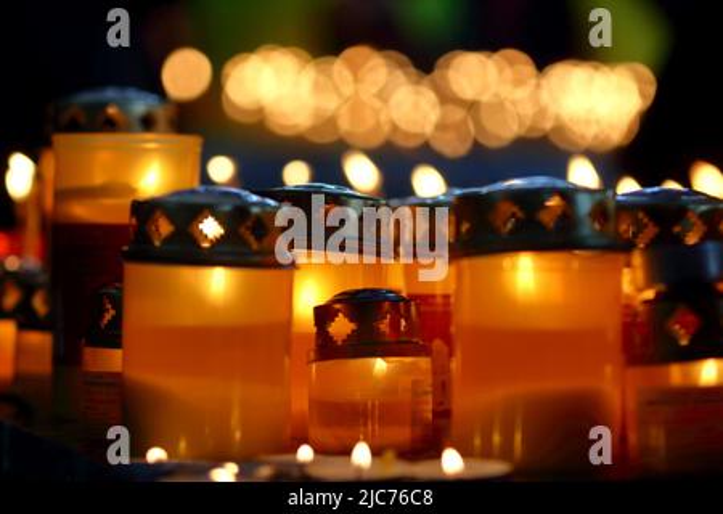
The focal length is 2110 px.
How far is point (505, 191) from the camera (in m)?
0.879
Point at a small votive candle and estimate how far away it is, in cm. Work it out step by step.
Pixel: (370, 375)
Edges: (363, 289), (378, 450)
Apparent size = √((378 − 363)² + (450 − 289)²) = 162 px
Real size ≈ 6.9 cm
Depth = focal length × real size ÷ apparent size = 2110 × 6.9 ÷ 162 = 89.9 cm
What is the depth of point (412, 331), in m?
0.907
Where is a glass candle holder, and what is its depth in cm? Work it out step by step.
Pixel: (535, 325)
Edges: (535, 177), (535, 473)
Apparent size = 473 − 177 = 296 px
Real size ≈ 12.4 cm
Depth = focal length × real size ÷ apparent size = 2110 × 12.4 ÷ 296 = 88.4 cm
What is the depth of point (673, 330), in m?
0.891
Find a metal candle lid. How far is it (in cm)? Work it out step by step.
Pixel: (204, 228)
Edges: (132, 228), (278, 228)
Apparent size = 278 − 132 = 146 px
Real size ≈ 6.2 cm
Depth = focal length × real size ÷ apparent size = 2110 × 6.2 ÷ 146 = 89.6 cm
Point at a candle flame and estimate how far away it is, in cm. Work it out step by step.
Pixel: (20, 175)
Edges: (18, 201), (21, 153)
Apparent size = √((21 − 18)² + (201 − 153)²) = 48 px
Real size ≈ 2.9 cm
Depth = focal length × real size ÷ apparent size = 2110 × 2.9 ÷ 48 = 127.5 cm
